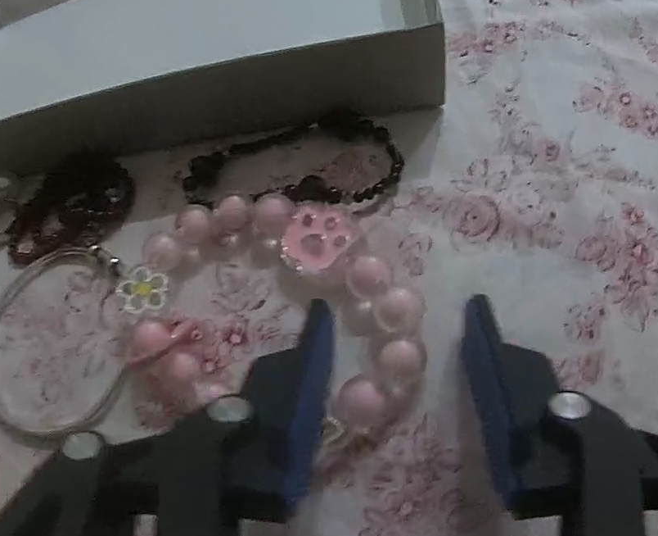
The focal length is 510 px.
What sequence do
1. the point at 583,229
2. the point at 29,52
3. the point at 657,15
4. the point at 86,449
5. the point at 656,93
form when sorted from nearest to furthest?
the point at 86,449 < the point at 583,229 < the point at 656,93 < the point at 657,15 < the point at 29,52

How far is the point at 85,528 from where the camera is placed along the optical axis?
5.9 cm

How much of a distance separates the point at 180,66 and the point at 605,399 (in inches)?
8.47

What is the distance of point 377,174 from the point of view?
0.161 meters

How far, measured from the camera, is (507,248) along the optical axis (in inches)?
5.40

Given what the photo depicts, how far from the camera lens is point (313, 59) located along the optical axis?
0.151m

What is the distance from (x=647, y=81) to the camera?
0.159 metres

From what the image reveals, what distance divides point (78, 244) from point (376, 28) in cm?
15.2

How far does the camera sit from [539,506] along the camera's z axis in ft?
0.224

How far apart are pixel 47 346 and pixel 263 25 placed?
0.170 meters

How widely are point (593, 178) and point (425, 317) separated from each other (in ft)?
0.236

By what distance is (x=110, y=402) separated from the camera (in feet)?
0.451

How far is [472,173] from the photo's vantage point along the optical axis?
15.3 centimetres

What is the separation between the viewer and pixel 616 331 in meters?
0.117

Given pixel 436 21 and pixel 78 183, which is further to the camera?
pixel 78 183

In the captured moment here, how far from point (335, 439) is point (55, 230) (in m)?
0.134

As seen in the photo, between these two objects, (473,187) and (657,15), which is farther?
(657,15)

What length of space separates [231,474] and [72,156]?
6.40 inches

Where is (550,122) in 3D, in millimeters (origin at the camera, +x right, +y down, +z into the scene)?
(77, -50, 158)

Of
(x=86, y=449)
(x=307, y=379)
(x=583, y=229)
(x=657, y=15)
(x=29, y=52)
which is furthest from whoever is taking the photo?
(x=29, y=52)

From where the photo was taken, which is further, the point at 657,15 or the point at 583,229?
the point at 657,15

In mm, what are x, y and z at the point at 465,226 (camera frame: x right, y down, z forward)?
(40, -12, 144)

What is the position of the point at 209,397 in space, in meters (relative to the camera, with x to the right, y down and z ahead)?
(-0.033, 0.036, 0.132)
